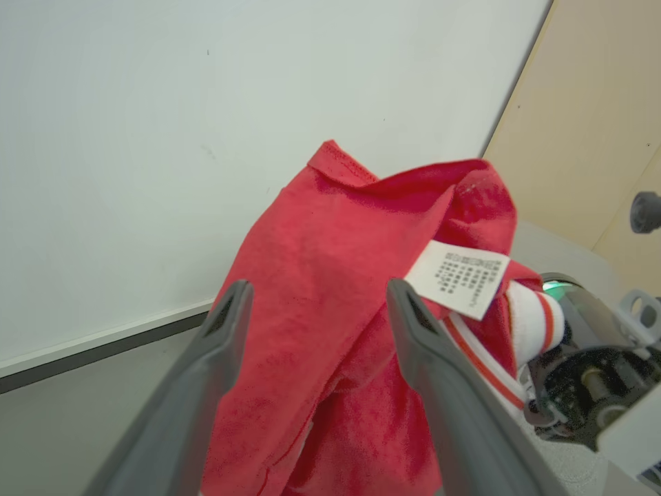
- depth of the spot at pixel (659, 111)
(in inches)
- Maybe 44.4 in.
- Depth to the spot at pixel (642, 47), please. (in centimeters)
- It's roughly 111.7 cm from the lens.
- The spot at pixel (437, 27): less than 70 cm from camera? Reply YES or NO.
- NO.
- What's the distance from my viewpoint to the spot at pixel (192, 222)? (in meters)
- About 0.675 m.
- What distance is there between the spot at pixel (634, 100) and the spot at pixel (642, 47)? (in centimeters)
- That's roughly 16.3 cm.
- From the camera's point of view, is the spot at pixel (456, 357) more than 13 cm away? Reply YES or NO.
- NO.
